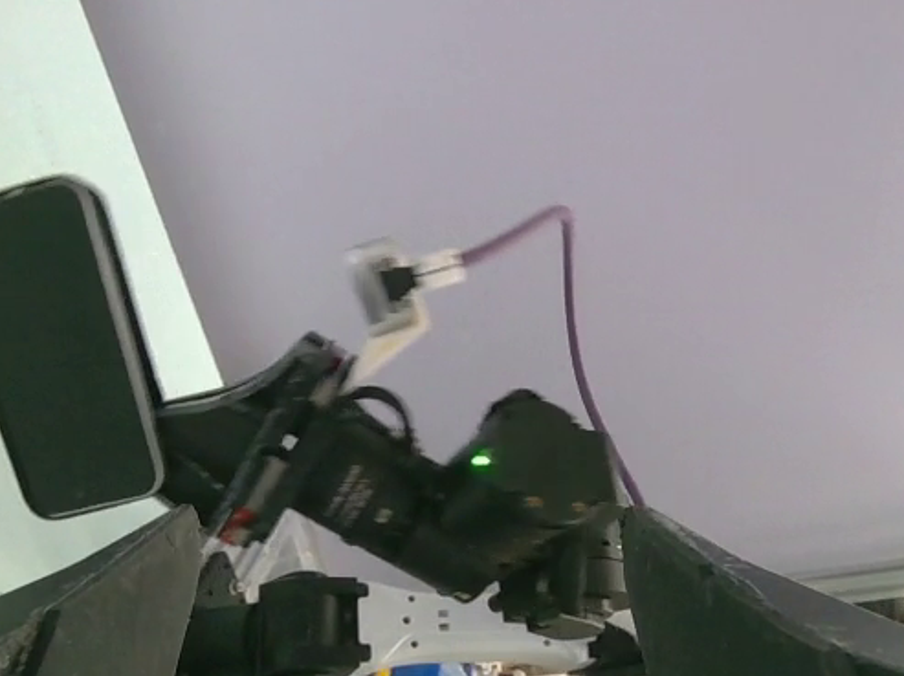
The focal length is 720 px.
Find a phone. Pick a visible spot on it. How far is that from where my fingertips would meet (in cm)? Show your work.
Where the fingertips would meet: pixel (408, 521), depth ≈ 14.9 cm
Phone: pixel (33, 257), depth ≈ 30.9 cm
Forward = object depth - fingertip depth = 30.9 - 14.9 = 16.0 cm
Right of the fingertips ≈ -16.5 cm
Down from the fingertips ≈ -9.6 cm
Straight-line distance = √(forward² + right² + down²) = √(16.0² + (-16.5)² + (-9.6)²) = 24.9 cm
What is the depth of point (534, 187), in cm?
69.4
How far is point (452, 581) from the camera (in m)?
0.355
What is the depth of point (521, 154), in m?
0.683
